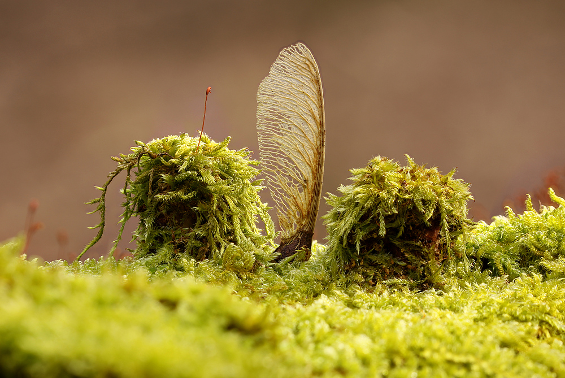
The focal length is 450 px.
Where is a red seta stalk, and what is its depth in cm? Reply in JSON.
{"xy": [202, 130], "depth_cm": 7.1}
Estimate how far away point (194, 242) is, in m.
0.067
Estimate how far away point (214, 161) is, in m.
0.070
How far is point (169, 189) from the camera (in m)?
0.069
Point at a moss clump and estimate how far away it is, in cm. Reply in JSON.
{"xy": [192, 201], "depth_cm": 6.9}
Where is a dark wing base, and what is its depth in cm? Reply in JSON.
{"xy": [295, 246], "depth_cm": 7.5}
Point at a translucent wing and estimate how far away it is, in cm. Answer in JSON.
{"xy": [292, 143], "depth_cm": 7.6}
